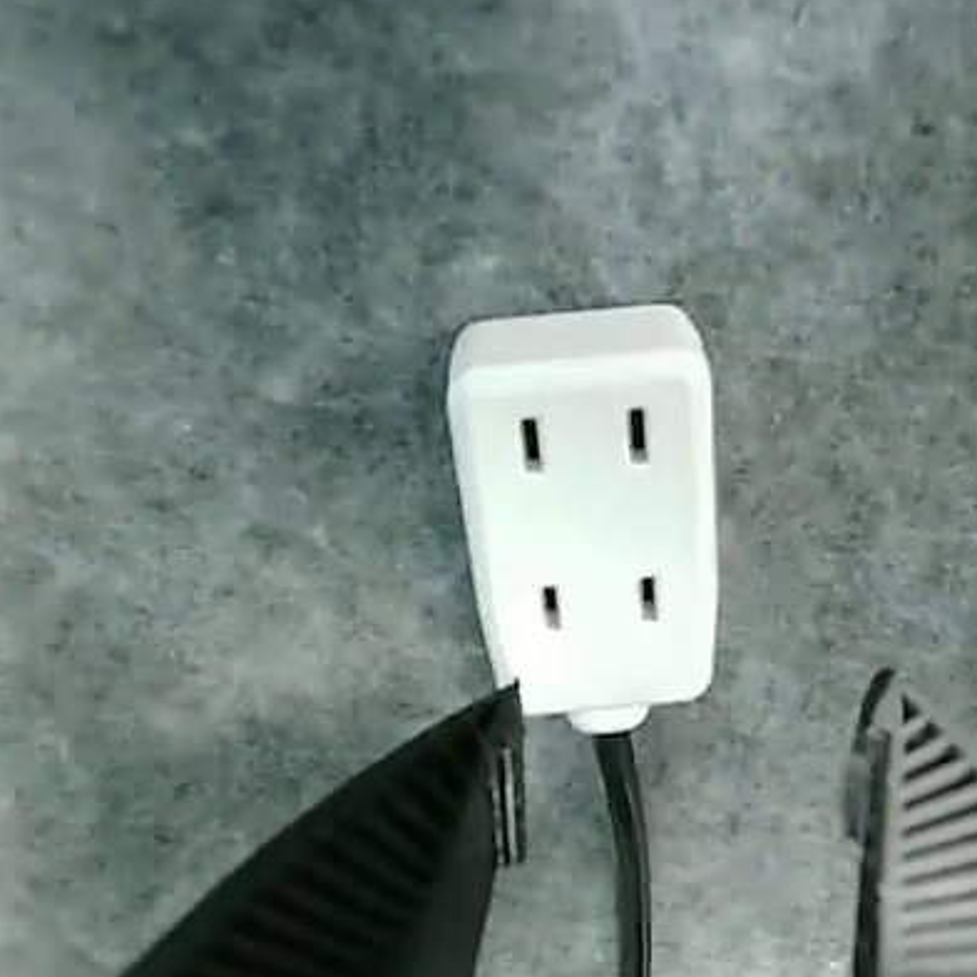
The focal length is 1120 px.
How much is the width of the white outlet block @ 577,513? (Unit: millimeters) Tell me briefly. The width of the white outlet block @ 577,513 is 30 millimeters.
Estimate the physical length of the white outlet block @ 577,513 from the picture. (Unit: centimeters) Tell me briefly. From one end to the other, the white outlet block @ 577,513 is roughly 5.7 centimeters.
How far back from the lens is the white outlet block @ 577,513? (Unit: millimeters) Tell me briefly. Measured from the camera, the white outlet block @ 577,513 is 133 millimeters away.
